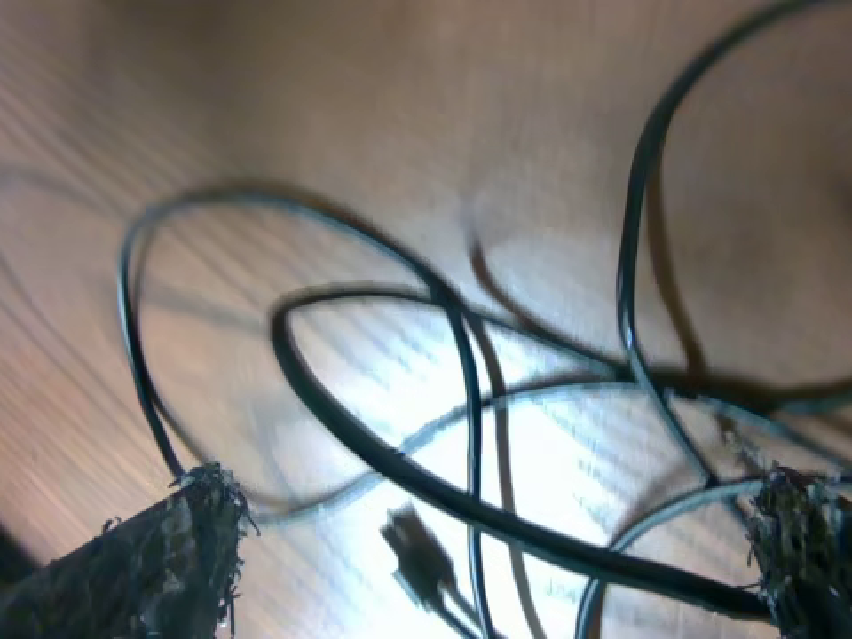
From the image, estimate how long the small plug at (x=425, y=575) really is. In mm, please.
36 millimeters or so.
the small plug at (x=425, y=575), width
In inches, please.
0.7 inches wide.
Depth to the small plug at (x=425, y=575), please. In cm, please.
It's about 21.3 centimeters away.
